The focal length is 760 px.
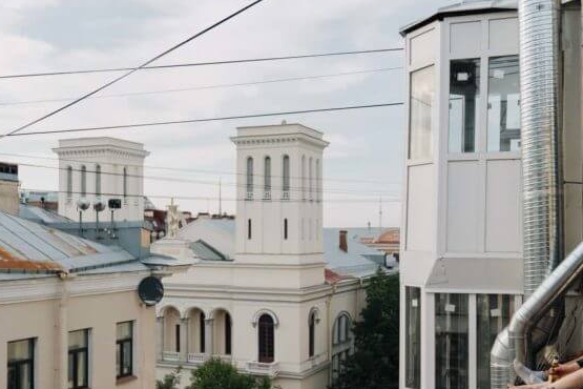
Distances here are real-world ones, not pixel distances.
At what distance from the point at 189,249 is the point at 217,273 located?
2.27 meters

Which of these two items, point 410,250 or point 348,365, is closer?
point 410,250

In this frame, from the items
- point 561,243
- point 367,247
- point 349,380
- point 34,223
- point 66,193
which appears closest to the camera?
point 561,243

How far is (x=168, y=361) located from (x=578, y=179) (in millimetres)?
30691

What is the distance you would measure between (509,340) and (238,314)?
2924 cm

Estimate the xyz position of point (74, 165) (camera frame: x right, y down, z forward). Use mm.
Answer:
(-14102, -1842, 49517)

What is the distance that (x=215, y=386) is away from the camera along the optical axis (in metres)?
28.7

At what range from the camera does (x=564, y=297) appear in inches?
342

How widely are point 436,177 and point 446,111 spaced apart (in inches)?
34.1

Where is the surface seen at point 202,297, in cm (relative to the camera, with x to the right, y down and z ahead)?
(-445, 512, 3757)

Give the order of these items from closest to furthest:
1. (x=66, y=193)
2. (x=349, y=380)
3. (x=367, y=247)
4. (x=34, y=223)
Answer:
(x=34, y=223) → (x=349, y=380) → (x=66, y=193) → (x=367, y=247)

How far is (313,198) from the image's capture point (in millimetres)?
39109

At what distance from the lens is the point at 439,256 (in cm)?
1011

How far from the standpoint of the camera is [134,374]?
14468 millimetres

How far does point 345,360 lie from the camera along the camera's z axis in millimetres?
38030

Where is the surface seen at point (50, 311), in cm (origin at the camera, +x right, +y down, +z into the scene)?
(-394, 192, 1235)

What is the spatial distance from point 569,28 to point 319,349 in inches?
1154

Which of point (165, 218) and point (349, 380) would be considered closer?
point (349, 380)

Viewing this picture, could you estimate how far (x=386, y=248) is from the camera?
5991 cm

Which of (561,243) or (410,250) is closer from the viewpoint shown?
(561,243)

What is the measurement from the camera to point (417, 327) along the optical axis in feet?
34.7

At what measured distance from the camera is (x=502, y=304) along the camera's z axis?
991cm

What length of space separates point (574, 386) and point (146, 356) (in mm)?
10772
